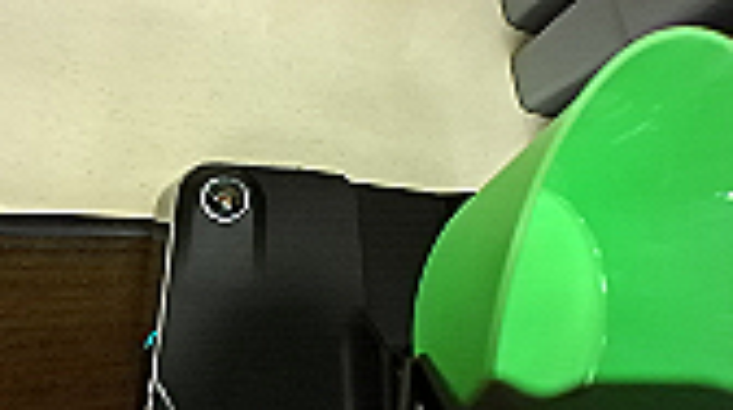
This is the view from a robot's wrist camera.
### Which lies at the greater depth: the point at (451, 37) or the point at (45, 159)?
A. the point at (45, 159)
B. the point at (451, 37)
B.

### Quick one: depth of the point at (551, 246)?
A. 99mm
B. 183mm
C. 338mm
B.

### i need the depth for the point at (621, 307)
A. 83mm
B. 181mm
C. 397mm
B.

